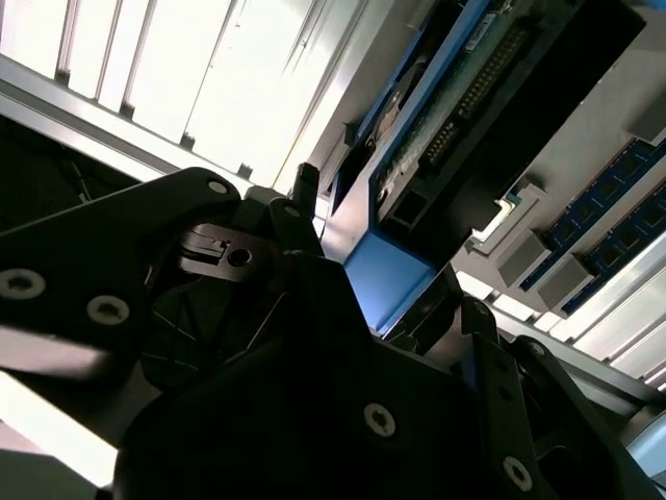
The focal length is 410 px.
**Can you tell me whether the disk at (469, 114) or the spot at pixel (282, 145) is closer to the camera?**
The disk at (469, 114)

**From this vantage point, how far off is the spot at pixel (483, 242) (centimetres)?**
26.2 cm

**Which sits in front relative to the camera, the spot at pixel (69, 431) or the spot at pixel (361, 205)?**
The spot at pixel (69, 431)

**What's the z-distance of the spot at pixel (357, 147) from the camera (centimetres)?**
21.4 cm

**Is the spot at pixel (213, 178) more than 7 cm from where the picture was taken? Return a boolean.**
True

